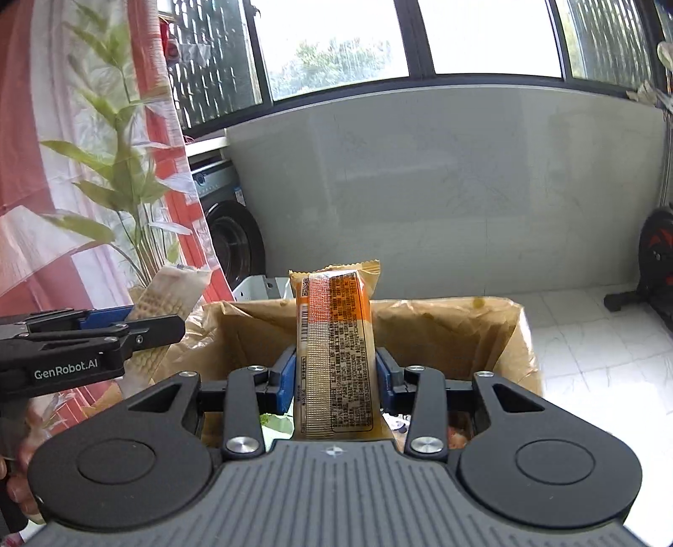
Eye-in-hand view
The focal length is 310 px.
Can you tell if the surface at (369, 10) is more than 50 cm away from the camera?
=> Yes
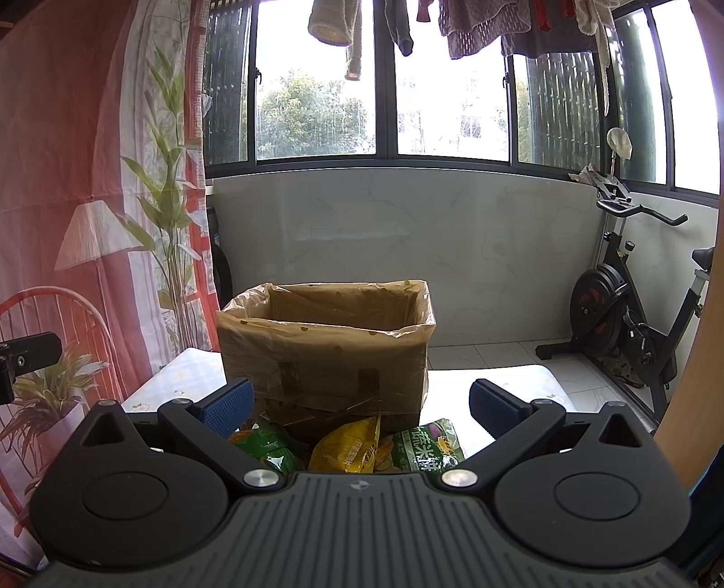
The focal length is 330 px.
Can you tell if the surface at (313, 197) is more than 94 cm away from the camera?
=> Yes
